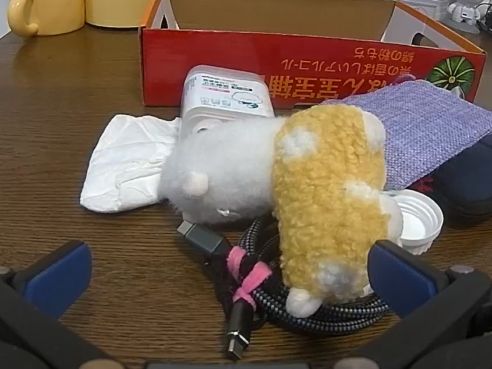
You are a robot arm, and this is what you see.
Prompt: If a caption for this image read 'the purple woven pouch is on the left, the yellow-and-white plush toy is on the right', would the caption contain an error? Answer in JSON.
Response: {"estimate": "yes"}

Prompt: Which way should a virtual pan shift the view, left or right, so that the yellow-and-white plush toy drifts toward the edge? Answer in JSON.
Response: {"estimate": "left"}

Prompt: In normalised coordinates running from -1 at the right edge to +1 at the left edge, is the purple woven pouch's horizontal coordinate negative or positive? Answer in JSON.
Response: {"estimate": "negative"}

